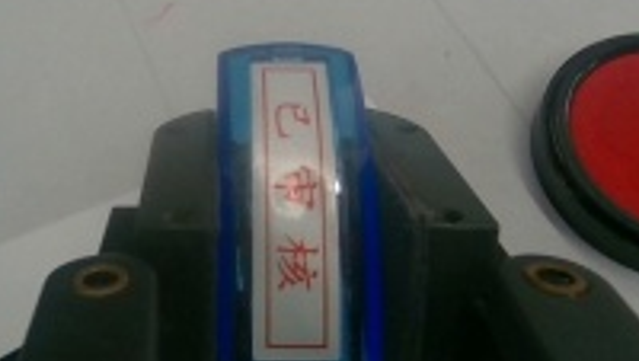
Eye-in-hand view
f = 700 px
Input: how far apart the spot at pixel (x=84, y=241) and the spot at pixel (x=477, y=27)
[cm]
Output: 13.4 cm
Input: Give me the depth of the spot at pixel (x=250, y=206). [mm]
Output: 81 mm
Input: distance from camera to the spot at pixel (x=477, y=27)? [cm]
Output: 22.0 cm
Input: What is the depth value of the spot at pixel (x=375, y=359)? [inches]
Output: 3.2 in
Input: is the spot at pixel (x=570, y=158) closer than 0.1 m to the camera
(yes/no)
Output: no
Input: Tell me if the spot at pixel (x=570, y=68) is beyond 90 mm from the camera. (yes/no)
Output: yes
